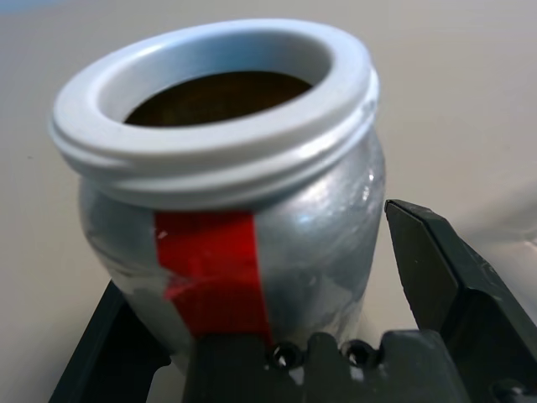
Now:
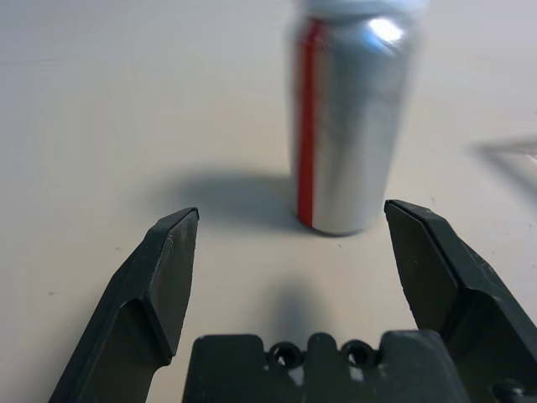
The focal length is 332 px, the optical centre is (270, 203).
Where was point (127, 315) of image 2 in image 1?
on the gripper
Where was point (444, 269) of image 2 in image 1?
on the gripper
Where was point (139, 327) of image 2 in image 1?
on the gripper
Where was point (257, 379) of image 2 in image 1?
on the gripper
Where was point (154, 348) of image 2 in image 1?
on the gripper
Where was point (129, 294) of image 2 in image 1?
on the gripper
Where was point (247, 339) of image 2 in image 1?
on the gripper
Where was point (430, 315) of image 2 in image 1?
on the gripper
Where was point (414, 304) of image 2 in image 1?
on the gripper
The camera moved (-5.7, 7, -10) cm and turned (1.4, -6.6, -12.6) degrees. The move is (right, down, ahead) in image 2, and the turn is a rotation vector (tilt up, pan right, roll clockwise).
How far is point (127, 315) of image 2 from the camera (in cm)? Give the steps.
Same point in image 1: it moves with the camera, so can't triangulate
Depth by eye ≈ 7.5 cm
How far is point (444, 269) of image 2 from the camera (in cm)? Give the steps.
Same point in image 1: it moves with the camera, so can't triangulate
Depth by eye ≈ 8.2 cm
